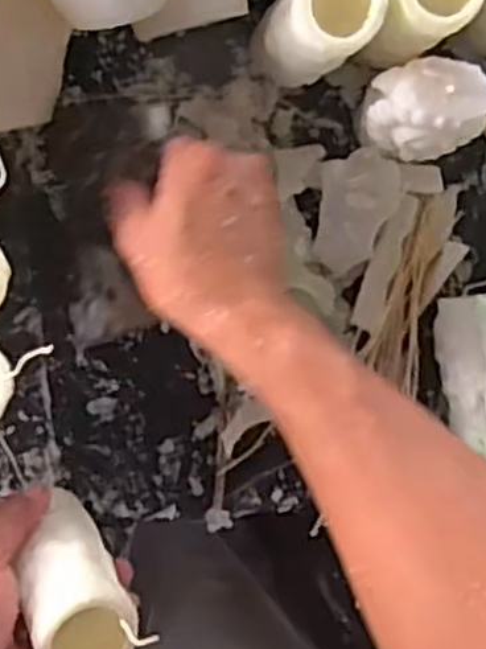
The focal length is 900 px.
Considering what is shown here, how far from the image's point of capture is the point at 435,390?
0.591 m

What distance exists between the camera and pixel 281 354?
42.2cm

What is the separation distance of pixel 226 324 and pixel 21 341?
0.558ft

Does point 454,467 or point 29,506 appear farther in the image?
point 29,506

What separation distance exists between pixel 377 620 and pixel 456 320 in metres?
0.224

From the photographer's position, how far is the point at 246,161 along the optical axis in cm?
46.4

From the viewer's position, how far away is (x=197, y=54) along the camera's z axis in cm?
55.2

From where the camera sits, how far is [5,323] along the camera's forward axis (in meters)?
0.540

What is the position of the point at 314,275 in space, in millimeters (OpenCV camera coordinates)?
(45, -31, 567)

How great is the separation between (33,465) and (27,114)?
211mm

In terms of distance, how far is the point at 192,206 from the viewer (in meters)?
0.443

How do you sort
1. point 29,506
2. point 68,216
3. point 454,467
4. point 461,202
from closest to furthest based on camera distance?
1. point 454,467
2. point 29,506
3. point 68,216
4. point 461,202

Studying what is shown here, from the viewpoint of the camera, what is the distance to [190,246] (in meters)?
0.440

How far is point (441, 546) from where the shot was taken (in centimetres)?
38.0

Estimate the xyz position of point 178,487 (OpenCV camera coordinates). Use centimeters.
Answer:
(-4.0, 9.9, 56.4)

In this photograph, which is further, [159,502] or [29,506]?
[159,502]

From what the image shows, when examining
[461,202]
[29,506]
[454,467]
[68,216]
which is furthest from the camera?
[461,202]

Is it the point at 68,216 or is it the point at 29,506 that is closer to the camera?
the point at 29,506

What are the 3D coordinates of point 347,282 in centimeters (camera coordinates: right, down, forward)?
(6.6, -2.8, 57.9)

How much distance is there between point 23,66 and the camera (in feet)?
1.576

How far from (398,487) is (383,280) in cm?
20.4

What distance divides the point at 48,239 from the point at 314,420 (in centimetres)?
22.2

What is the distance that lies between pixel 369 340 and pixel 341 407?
0.551ft
